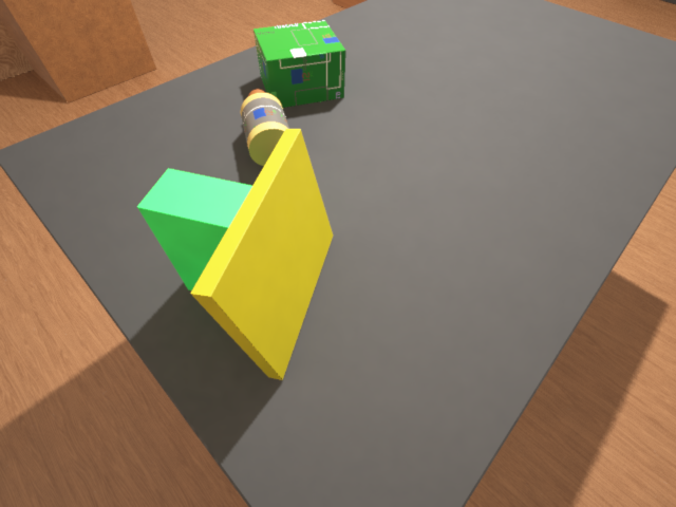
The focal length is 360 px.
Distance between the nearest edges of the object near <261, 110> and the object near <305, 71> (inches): 0.6 inches
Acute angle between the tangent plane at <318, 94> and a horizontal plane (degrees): 90°
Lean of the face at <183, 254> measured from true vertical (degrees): 0°
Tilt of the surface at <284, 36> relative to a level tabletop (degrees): 0°
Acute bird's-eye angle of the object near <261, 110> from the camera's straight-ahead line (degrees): 18°
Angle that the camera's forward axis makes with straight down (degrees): 36°
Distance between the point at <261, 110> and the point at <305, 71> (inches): 5.1 inches
